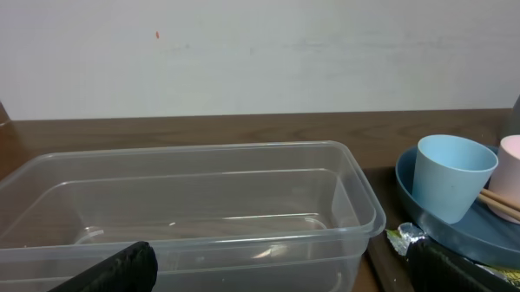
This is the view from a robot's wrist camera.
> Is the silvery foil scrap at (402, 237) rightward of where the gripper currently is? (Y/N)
Y
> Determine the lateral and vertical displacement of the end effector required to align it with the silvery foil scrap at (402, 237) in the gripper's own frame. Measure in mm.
Go 127 mm right and 132 mm down.
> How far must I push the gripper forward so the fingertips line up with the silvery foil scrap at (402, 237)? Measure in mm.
Roughly 154 mm ahead of the tips.
